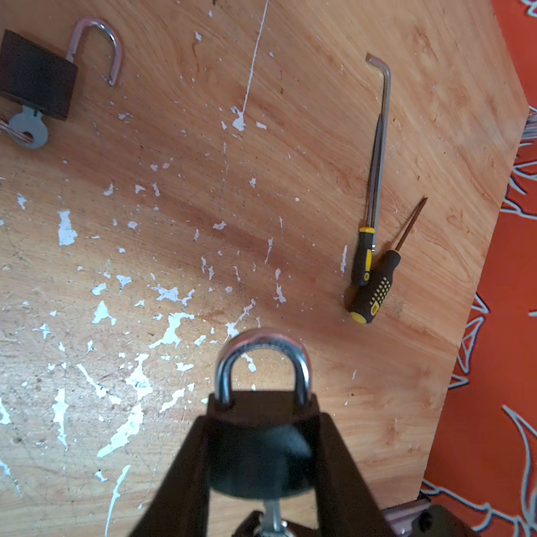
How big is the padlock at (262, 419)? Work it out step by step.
True size ≈ 4.5 cm
Opposite edges: (257, 498), (268, 329)
Size in the image = √((268 − 257)² + (498 − 329)²) = 169 px
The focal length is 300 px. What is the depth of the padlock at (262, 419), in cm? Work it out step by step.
Distance from the camera = focal length × true size ÷ size in the image = 300 × 4.5 ÷ 169 = 8.0 cm
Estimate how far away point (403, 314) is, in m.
0.42
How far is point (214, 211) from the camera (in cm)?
23.5
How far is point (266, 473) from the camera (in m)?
0.08
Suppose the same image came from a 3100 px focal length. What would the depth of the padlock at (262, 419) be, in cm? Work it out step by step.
Distance from the camera = focal length × true size ÷ size in the image = 3100 × 4.5 ÷ 169 = 82.5 cm
